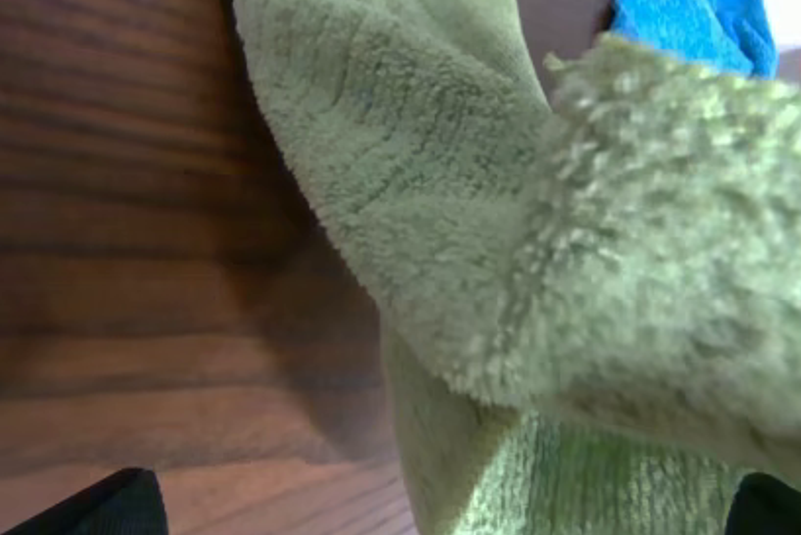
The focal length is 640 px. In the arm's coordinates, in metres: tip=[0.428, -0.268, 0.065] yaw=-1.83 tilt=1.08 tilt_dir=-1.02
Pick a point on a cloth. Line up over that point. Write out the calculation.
Cloth: pixel (690, 10)
Going straight down, the gripper lands at: (167, 474)
Gap right in the image ≈ 0.298 m
Gap up in the image ≈ 0.272 m
Image right, in the arm's axes = (cos(yaw), sin(yaw)) = (cos(-1.83), sin(-1.83)) = (-0.256, -0.967)
Image up, in the arm's axes = (-sin(yaw), cos(yaw)) = (0.967, -0.256)
Move = gap right × image right + gap up × image up = 0.298 × (-0.256, -0.967) + 0.272 × (0.967, -0.256) = (0.187, -0.358) m
Target = tip + move = (0.428, -0.268) + (0.187, -0.358) = (0.615, -0.626) m
Distance to move = √(0.187² + (-0.358)²) = 0.404 m
Lined up already (within 0.02 m)? 0.404 ≥ 0.02, so no
